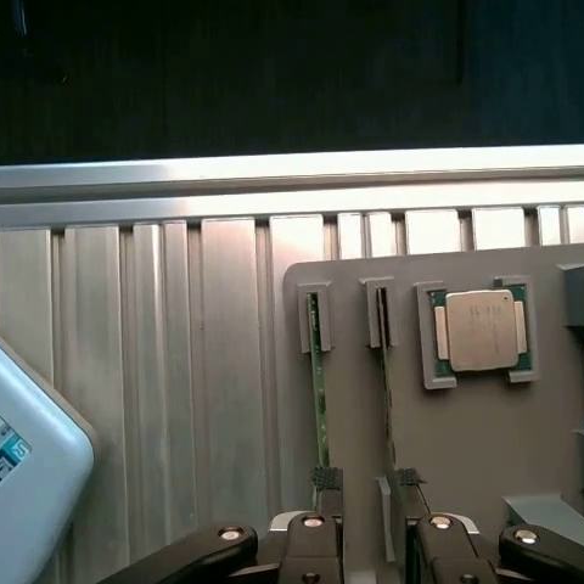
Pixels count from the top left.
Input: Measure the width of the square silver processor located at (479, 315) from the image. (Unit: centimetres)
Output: Best guess: 3.8 cm.
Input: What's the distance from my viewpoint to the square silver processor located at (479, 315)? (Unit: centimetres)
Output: 26.0 cm.
